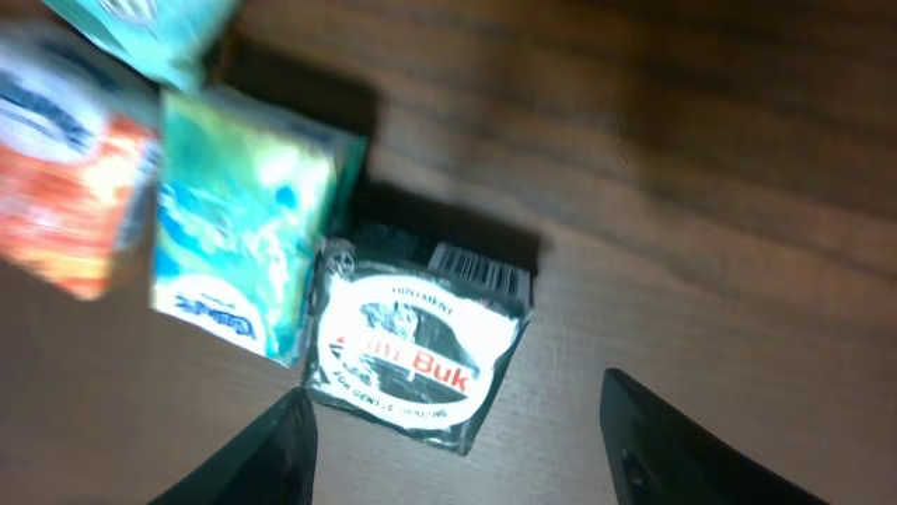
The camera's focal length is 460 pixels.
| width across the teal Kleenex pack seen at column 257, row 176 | 4.7cm |
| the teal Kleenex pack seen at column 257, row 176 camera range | 11.7cm |
